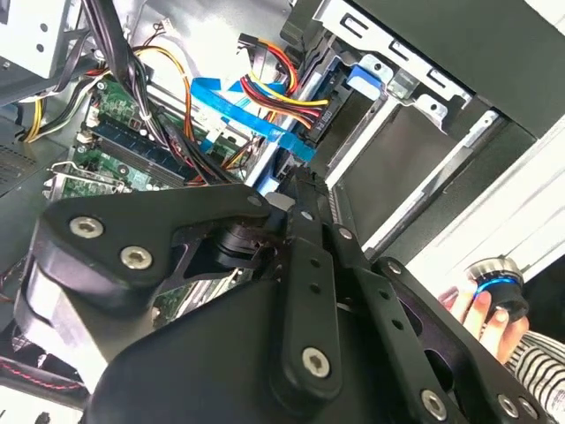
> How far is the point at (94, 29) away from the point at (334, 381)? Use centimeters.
About 23.2 cm, straight-line.
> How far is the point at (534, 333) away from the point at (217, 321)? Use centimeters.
About 80.1 cm, straight-line.
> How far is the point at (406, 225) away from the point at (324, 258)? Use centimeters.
About 11.8 cm, straight-line.
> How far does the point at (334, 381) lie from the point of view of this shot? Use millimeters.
The point at (334, 381) sits about 61 mm away.
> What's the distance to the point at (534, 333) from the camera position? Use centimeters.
Estimated at 66.1 cm.
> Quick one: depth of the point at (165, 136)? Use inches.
About 11.0 in from the camera.
